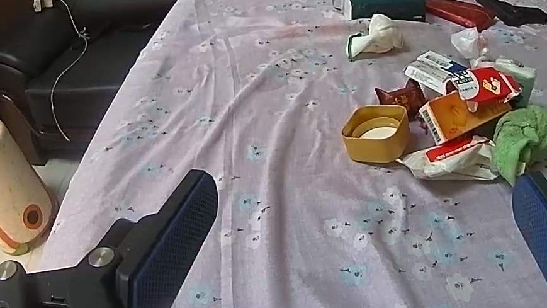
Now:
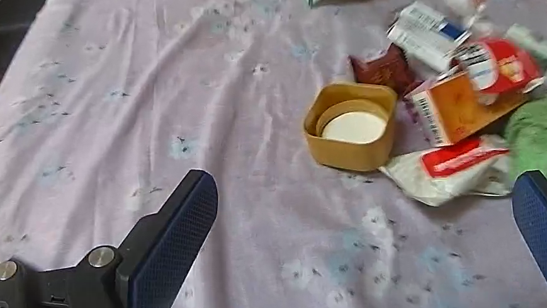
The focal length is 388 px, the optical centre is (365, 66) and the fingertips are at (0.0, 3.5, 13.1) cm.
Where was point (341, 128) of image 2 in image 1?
[368, 134]
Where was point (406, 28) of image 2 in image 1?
[419, 67]
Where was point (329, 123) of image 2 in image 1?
[362, 135]
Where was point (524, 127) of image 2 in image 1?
[504, 127]
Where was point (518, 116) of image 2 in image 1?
[502, 121]
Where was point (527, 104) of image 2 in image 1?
[510, 112]
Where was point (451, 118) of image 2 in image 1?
[446, 121]
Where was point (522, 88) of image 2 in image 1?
[502, 99]
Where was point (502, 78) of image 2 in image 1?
[484, 91]
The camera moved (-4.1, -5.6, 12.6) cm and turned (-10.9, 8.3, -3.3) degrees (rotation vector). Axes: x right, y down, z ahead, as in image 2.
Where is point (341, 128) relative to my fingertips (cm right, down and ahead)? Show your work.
Match in image 1: (368, 134)
Lens distortion: small
Corrected for the turn = (368, 134) rotated by (10.9, -8.3, 3.3) degrees = (310, 58)
Shift in y = 58 - 128 = -70 px
Pixels from centre = 58 - 66 = -8 px
Depth = (focal length · move down - pixels from centre · move ahead) / shift = (388 · (-5.6) - (-8) · 12.6) / (-70) = (-2172.8 - (-100.8)) / (-70) = -2072 / (-70) = 29.6 cm
Right of the camera = (x - centre x) · depth / focal length = (341 - 365) · 29.6 / 388 = -1.8 cm
Down from the camera = (y - centre y) · depth / focal length = (128 - 66) · 29.6 / 388 = 4.7 cm
Offset = (right, down, depth) - fingertips = (-1.8, 4.7, 29.6) - (0.0, 3.5, 13.1) = (-1.8, 1.2, 16.5) cm
Would closing now pinch that exact spot? no
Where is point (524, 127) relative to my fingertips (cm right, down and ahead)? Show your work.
Match in image 1: (504, 127)
Lens distortion: large, but it has little effect on this depth
Corrected for the turn = (504, 127) rotated by (10.9, -8.3, 3.3) degrees = (440, 58)
Shift in x = 440 - 524 = -84 px
Pixels from centre = 440 - 365 = 75 px
Depth = (focal length · move right - pixels from centre · move ahead) / shift = (388 · (-4.1) - 75 · 12.6) / (-84) = (-1590.8 - 945) / (-84) = -2535.8 / (-84) = 30.2 cm
Right of the camera ≈ 13.2 cm
Down from the camera ≈ 5.1 cm
Offset = (right, down, depth) - fingertips = (13.2, 5.1, 30.2) - (0.0, 3.5, 13.1) = (13.2, 1.6, 17.1) cm
Would closing now pinch that exact spot? no
